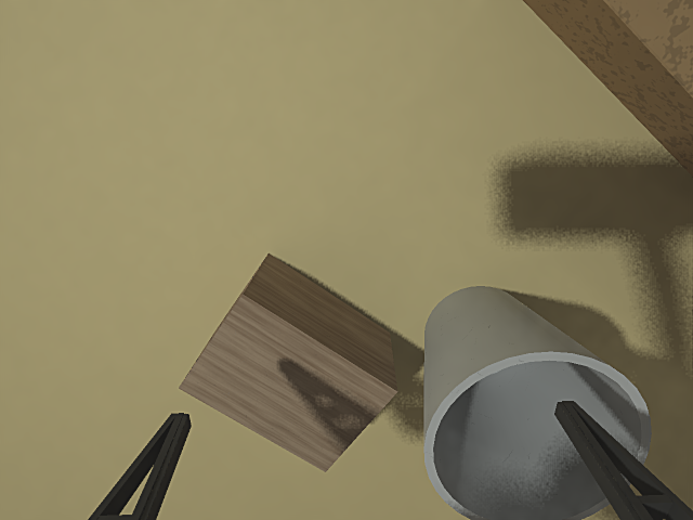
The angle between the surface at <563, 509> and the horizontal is 81 degrees.
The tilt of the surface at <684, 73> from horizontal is 0 degrees.
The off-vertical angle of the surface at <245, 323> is 90 degrees.
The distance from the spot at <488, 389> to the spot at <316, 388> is 8.9 centimeters.
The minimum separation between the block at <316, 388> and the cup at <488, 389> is 1.0 centimeters.
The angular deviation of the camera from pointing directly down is 19 degrees.
